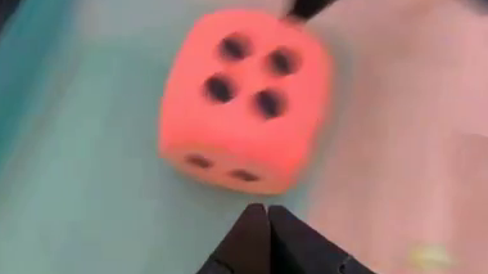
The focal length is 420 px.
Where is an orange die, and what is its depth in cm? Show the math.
Location: (245, 98)
Endpoints: (169, 78), (321, 122)
Size in pixels = sqrt((321 - 169)^2 + (122 - 78)^2) = 158 px
True size: about 7.8 cm
Distance from the camera = focal length * true size / size in pixels = 420 * 7.8 / 158 = 20.7 cm
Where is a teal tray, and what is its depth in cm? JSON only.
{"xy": [46, 219], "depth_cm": 25.3}
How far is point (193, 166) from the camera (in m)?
0.240
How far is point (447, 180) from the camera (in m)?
0.283
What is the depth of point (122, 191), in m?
0.262
